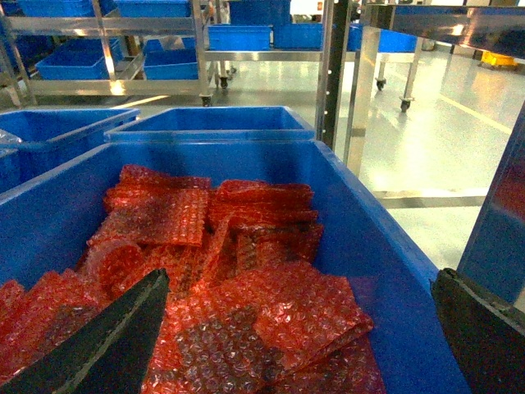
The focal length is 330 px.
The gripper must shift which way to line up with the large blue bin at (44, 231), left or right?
From what I can see, left.

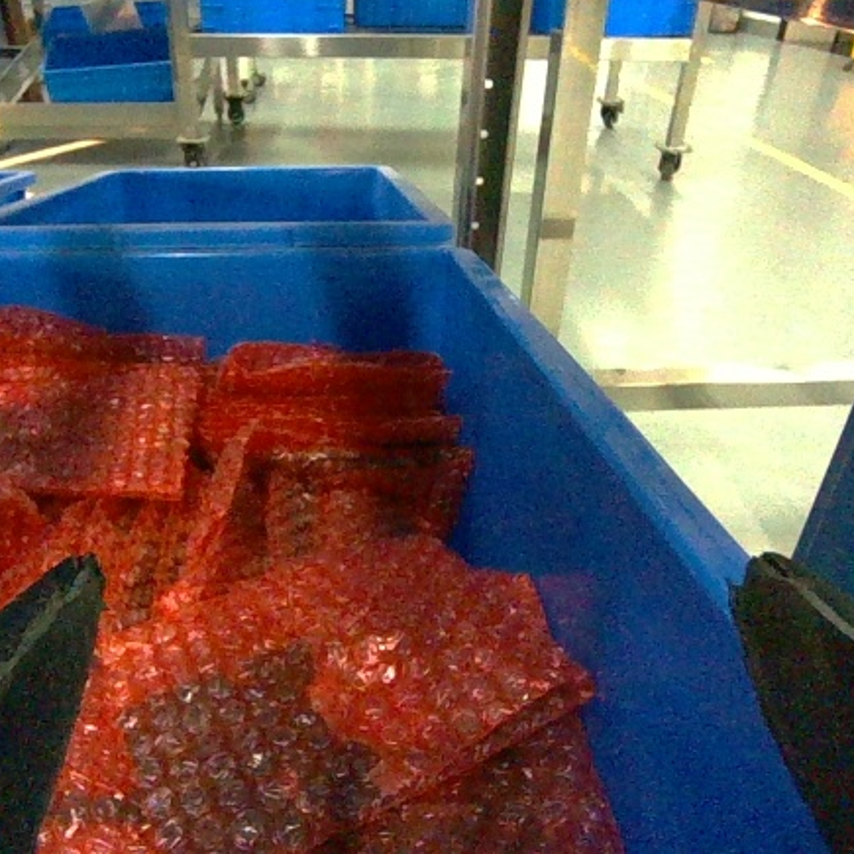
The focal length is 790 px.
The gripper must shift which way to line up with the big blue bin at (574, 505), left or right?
From what I can see, right.

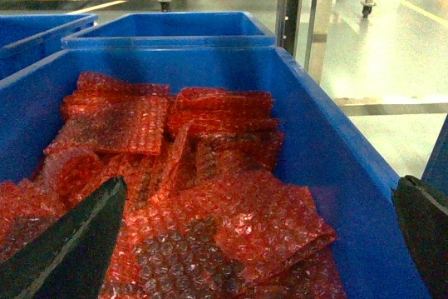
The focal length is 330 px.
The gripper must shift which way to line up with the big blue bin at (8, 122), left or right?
From what I can see, left.

